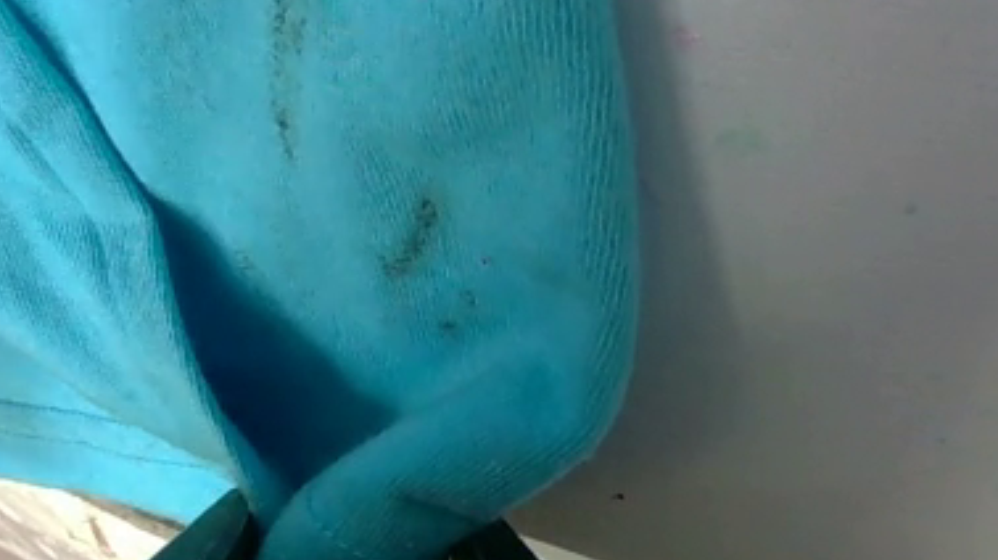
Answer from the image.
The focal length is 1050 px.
How much do the fingers need to go left or right to get in line with the turquoise cloth near (x=363, y=521)? (Unit: centimeters) Format: JSON Positive means right. -> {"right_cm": 0.2}
the depth at the turquoise cloth near (x=363, y=521)? (Unit: centimeters) Format: JSON -> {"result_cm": 12.3}
